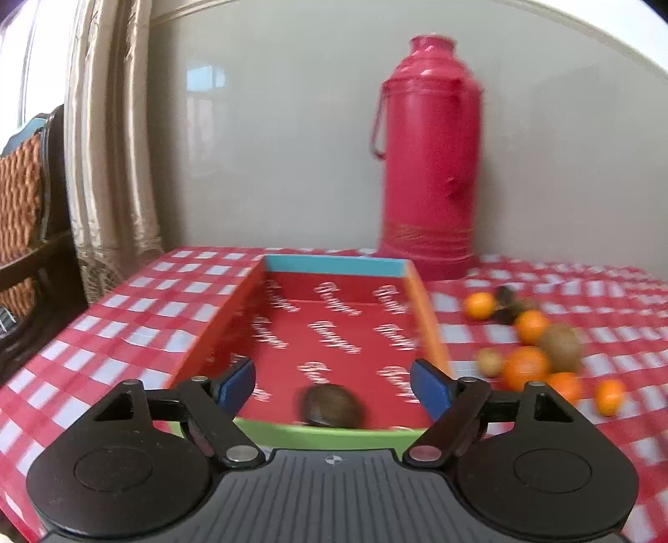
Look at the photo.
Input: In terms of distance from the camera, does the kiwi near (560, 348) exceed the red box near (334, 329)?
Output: no
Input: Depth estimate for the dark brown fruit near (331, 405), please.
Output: 7.5 in
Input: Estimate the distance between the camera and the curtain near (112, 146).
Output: 17.9 in
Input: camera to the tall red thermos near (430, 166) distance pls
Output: 14.4 in
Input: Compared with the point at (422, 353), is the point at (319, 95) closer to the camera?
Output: no
